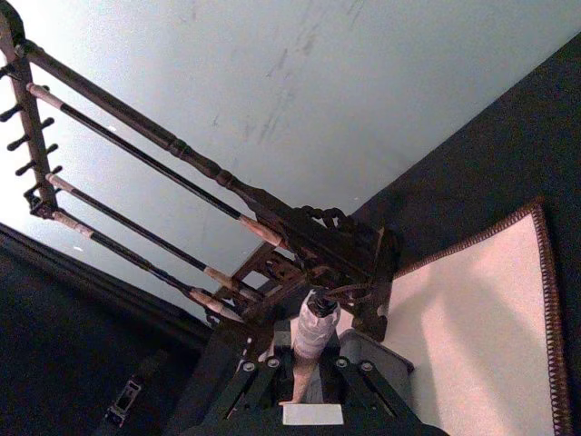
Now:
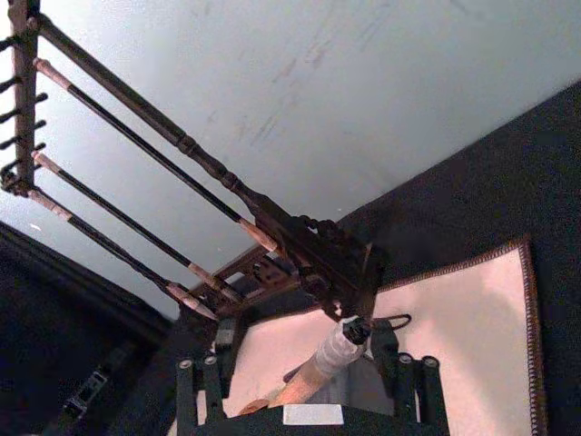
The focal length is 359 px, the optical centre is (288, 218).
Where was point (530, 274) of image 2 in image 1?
[545, 240]
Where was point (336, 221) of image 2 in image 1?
[352, 210]
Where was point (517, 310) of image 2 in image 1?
[533, 280]
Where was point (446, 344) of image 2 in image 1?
[461, 326]
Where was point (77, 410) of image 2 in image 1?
[117, 418]
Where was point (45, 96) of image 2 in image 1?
[52, 121]
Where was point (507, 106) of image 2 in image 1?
[515, 64]
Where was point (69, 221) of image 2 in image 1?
[91, 237]
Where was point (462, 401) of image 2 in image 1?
[479, 386]
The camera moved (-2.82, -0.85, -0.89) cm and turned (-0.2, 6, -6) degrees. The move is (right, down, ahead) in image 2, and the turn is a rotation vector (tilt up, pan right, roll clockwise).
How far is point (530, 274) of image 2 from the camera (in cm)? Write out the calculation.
Same point in image 1: (545, 240)
Lens distortion: small
With the camera's turn undone = (545, 240) rotated by (0.2, -6, 6) degrees = (489, 260)
Disparity in x = 489 - 530 = -41 px
Pixels from centre = 489 - 288 = 201 px
Depth = (focal length × move right - pixels from centre × move ahead) / disparity = (359 × (-2.82) - 201 × (-0.89)) / (-41) = (-1012.38 - (-178.89)) / (-41) = -833.49 / (-41) = 20.3 cm
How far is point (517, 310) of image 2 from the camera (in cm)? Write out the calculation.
Same point in image 1: (533, 280)
Lens distortion: small
With the camera's turn undone = (533, 280) rotated by (0.2, -6, 6) degrees = (474, 297)
Disparity in x = 474 - 517 = -43 px
Pixels from centre = 474 - 288 = 186 px
Depth = (focal length × move right - pixels from centre × move ahead) / disparity = (359 × (-2.82) - 186 × (-0.89)) / (-43) = (-1012.38 - (-165.54)) / (-43) = -846.84 / (-43) = 19.7 cm
